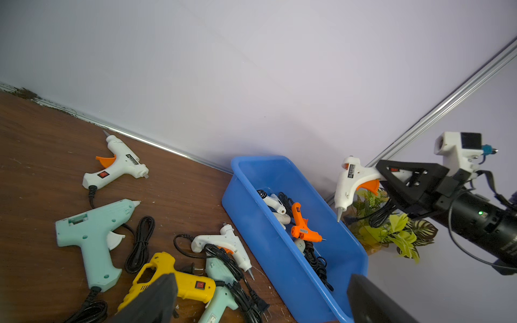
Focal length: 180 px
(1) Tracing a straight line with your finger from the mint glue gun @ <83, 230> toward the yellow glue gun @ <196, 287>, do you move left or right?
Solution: right
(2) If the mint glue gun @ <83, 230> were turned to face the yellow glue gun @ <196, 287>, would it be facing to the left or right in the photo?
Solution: right
